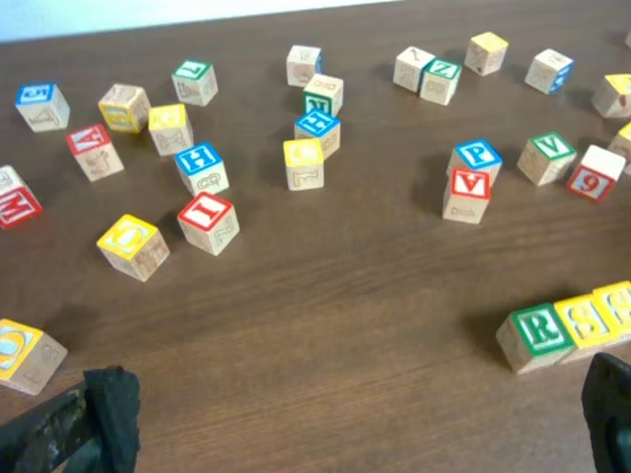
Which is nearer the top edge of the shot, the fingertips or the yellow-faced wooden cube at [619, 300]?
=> The yellow-faced wooden cube at [619, 300] is closer to the top edge than the fingertips.
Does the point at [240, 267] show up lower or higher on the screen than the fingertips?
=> The point at [240, 267] is higher in the picture.
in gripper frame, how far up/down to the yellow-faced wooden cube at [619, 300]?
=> The gripper should go 8.7 centimetres down.
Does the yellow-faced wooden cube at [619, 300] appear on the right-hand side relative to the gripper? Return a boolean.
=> True
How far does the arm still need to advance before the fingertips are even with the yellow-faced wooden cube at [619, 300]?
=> That'd be 16.2 centimetres.
